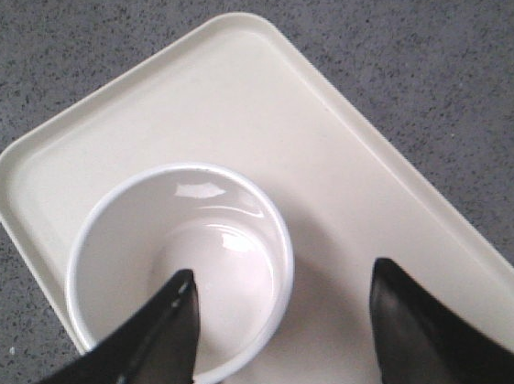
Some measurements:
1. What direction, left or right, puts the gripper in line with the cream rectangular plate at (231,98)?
left
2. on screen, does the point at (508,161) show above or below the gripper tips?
above
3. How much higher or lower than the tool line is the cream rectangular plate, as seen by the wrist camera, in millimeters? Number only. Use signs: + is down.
-10
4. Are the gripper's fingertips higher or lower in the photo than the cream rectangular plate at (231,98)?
lower
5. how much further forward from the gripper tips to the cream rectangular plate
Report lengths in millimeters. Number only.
220
